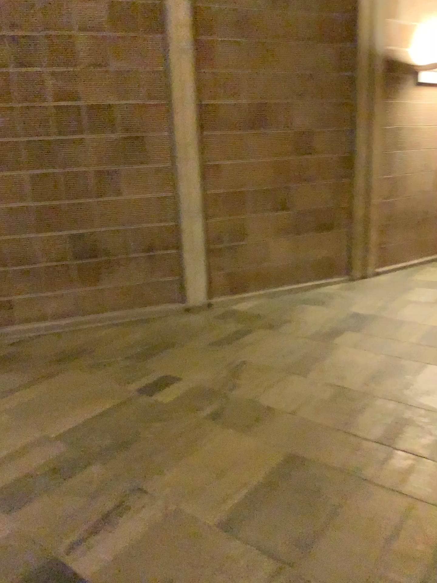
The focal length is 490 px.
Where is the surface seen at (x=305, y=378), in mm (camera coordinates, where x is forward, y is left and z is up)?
(3086, -556, -591)

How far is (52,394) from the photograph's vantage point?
120 inches

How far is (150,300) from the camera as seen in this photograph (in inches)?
177

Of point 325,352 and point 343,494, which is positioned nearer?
point 343,494

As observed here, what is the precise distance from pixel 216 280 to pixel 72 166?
1678mm

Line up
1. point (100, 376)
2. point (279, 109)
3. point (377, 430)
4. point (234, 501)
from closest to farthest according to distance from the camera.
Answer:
point (234, 501), point (377, 430), point (100, 376), point (279, 109)

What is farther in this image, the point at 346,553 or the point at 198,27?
the point at 198,27

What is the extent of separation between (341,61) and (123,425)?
13.4 feet

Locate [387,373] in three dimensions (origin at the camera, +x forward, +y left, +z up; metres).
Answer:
(3.08, -1.08, -0.56)

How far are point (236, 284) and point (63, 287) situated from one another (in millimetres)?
1658

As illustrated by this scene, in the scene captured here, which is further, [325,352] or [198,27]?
[198,27]

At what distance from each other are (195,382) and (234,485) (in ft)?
3.45

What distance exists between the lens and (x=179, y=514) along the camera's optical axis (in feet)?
6.36

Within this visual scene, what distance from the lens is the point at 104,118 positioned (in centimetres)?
401

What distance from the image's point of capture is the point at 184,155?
4.30m

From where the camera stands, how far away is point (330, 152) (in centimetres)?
500

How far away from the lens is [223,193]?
4.57 m

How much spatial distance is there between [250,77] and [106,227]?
1898mm

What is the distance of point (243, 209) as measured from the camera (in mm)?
4699

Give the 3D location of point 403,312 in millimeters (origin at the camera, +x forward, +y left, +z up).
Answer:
(4203, -1605, -233)

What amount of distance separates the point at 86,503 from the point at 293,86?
405cm

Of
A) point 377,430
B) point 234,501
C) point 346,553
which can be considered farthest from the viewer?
point 377,430

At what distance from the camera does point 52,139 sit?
391 centimetres
